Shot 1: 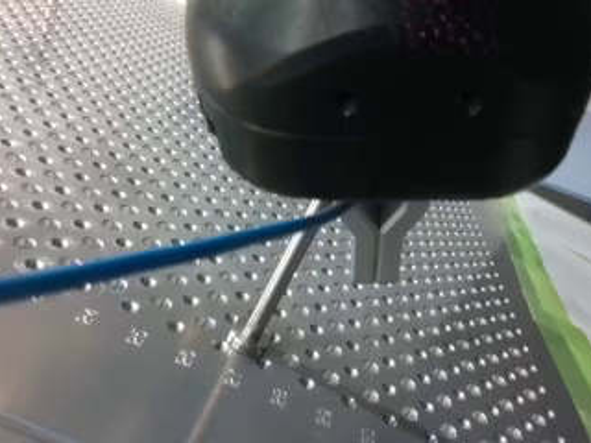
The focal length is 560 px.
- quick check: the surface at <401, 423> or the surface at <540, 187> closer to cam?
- The surface at <401, 423> sits closer.
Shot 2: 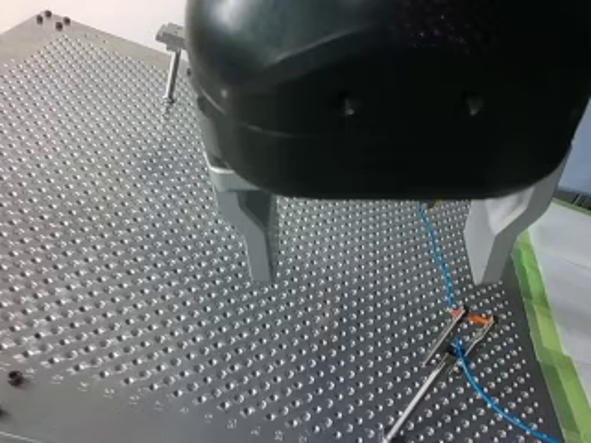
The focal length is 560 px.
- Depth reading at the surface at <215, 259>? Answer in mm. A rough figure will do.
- Approximately 610 mm.
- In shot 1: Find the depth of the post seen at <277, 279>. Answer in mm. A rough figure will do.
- That's 228 mm.
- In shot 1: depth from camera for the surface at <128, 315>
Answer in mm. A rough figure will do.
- The depth is 228 mm.
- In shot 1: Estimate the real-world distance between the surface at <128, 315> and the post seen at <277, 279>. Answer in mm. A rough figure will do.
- Just about 61 mm.
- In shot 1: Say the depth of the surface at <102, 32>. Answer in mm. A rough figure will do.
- I'd estimate 536 mm.
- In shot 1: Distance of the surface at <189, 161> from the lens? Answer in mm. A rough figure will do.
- The surface at <189, 161> sits about 376 mm away.
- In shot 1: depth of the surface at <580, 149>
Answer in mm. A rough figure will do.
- I'd say 1024 mm.
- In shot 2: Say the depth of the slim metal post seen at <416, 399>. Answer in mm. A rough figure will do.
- The slim metal post seen at <416, 399> sits about 457 mm away.
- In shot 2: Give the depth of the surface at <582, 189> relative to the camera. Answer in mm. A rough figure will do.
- Roughly 1049 mm from the viewpoint.
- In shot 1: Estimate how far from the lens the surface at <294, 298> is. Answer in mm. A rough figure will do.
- Around 289 mm.
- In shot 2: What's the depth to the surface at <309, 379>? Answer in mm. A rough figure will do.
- The depth is 518 mm.
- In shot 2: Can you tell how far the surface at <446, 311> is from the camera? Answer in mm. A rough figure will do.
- It's roughly 661 mm from the lens.
